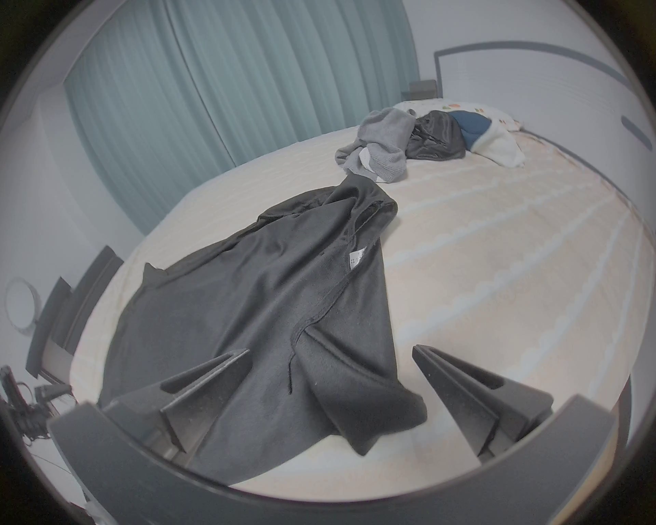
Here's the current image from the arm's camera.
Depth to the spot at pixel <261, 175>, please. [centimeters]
about 59.5 centimeters
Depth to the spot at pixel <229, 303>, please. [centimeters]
about 20.0 centimeters
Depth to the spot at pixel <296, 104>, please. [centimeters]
about 102.3 centimeters
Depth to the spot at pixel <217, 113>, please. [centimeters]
about 96.3 centimeters
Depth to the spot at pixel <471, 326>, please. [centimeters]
about 11.9 centimeters
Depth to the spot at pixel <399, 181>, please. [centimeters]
about 30.3 centimeters
